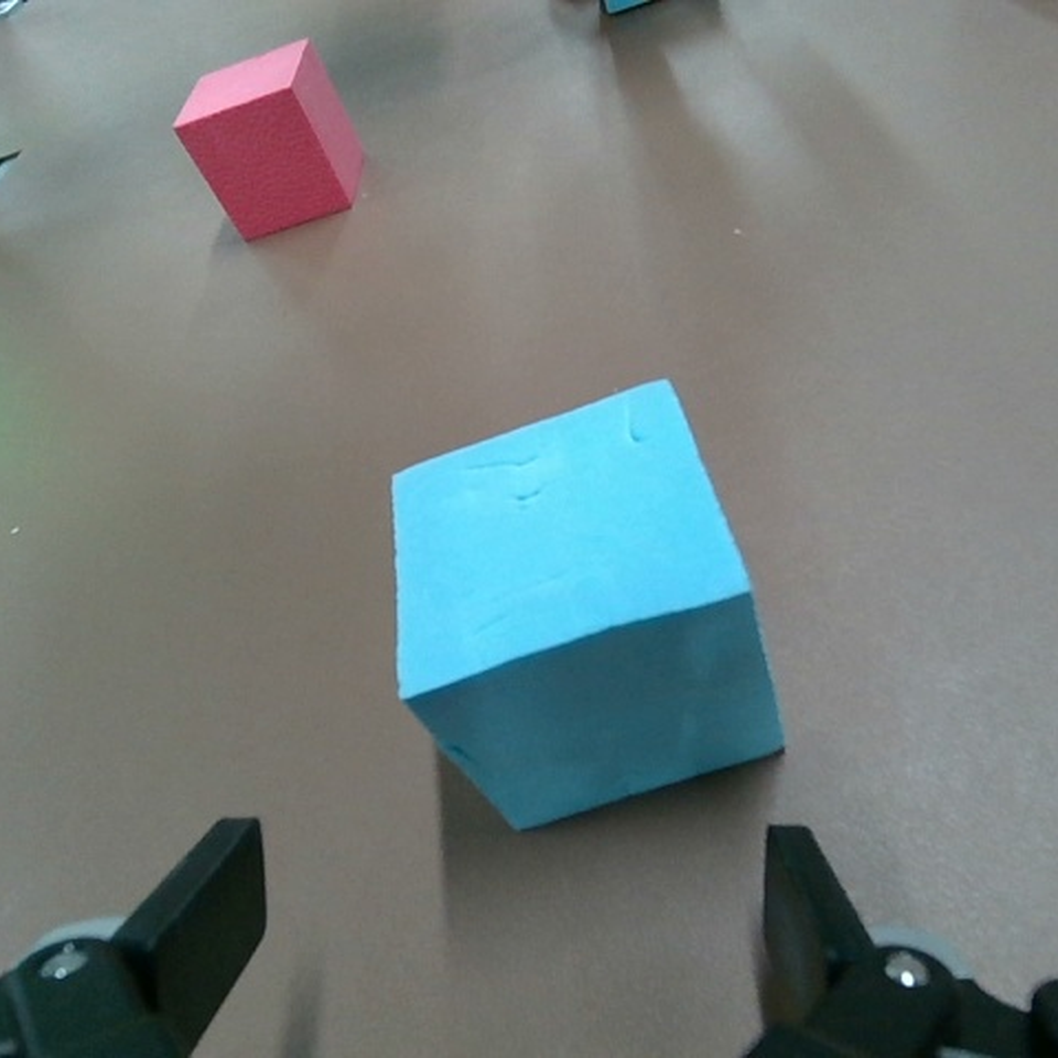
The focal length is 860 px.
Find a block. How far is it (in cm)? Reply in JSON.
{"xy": [580, 651], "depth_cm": 14.8}
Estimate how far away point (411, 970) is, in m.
0.177
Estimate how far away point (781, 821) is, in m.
0.175
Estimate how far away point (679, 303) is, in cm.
29.4
